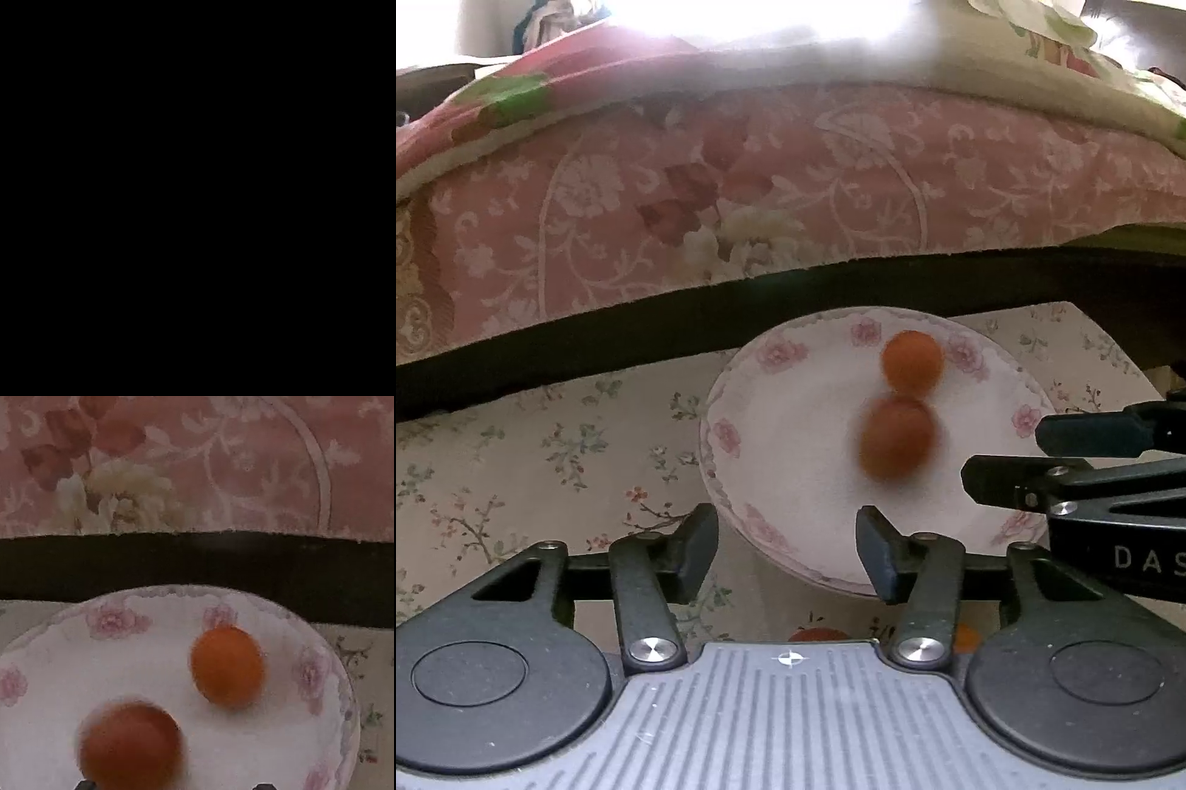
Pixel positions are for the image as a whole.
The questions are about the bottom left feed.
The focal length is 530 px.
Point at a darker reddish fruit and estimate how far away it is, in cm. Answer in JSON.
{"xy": [131, 752], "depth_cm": 20.4}
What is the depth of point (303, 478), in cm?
24.1
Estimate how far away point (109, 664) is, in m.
0.276
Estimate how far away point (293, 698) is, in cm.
23.1
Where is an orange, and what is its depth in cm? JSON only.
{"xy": [228, 667], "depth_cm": 23.2}
